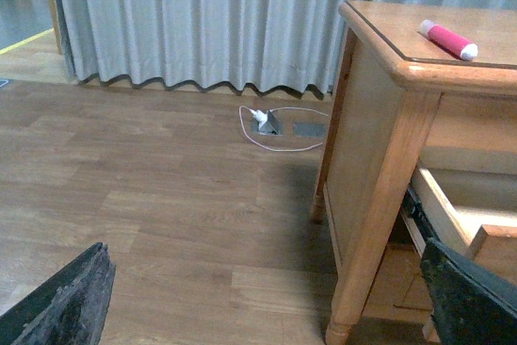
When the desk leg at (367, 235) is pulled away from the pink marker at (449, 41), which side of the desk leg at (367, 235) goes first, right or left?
left
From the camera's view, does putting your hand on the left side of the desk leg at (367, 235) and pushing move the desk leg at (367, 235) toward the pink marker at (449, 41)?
yes
